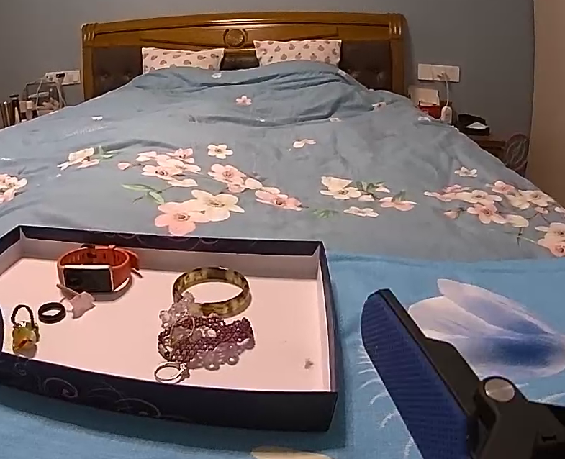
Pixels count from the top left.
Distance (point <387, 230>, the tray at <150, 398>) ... 0.52 metres
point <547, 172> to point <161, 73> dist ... 2.17 metres
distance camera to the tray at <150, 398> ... 0.22 metres
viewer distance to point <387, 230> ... 0.68 metres
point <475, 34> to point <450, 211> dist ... 1.91 metres
